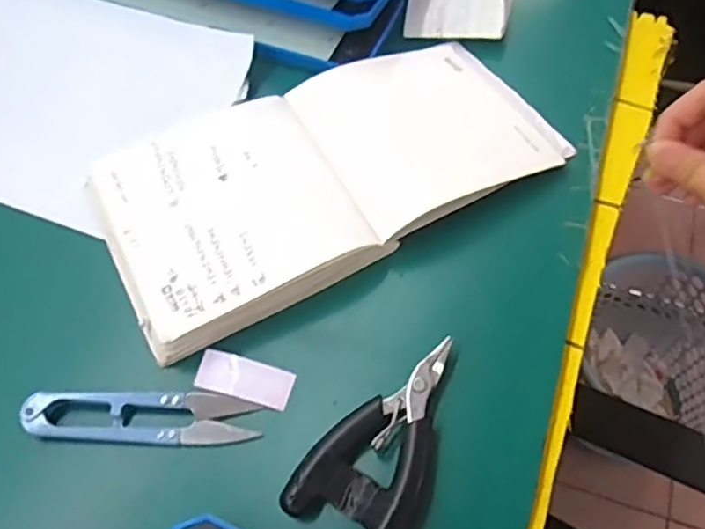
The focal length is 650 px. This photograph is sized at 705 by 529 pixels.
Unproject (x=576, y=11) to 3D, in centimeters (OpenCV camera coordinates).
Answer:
(15.5, -17.6, 43.9)

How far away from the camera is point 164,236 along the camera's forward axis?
333 mm

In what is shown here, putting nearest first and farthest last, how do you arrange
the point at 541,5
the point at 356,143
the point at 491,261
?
the point at 491,261 < the point at 356,143 < the point at 541,5

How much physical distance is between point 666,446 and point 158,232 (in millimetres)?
336

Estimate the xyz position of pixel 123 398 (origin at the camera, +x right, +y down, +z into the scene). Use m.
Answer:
(-0.103, 0.060, 0.303)

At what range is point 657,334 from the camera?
1086 millimetres

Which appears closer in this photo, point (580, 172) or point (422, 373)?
point (422, 373)

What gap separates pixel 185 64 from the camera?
0.41 m

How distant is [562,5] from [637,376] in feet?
2.51

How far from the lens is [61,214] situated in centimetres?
36.6

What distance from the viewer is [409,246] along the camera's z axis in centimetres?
33.7

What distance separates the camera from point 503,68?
413mm

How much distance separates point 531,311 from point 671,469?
17.9 centimetres

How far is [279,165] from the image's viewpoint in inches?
14.01

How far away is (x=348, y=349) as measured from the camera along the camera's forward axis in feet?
1.03

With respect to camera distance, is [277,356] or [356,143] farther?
[356,143]

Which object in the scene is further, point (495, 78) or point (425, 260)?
point (495, 78)

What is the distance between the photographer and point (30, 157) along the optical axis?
1.290ft

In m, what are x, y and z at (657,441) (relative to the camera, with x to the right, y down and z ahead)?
(0.195, 0.113, 0.417)

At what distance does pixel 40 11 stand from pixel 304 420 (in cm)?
33.5

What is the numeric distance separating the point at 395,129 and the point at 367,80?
4.4 centimetres

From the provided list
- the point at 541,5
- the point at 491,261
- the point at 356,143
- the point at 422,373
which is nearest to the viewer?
the point at 422,373

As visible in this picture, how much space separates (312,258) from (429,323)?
0.07 meters
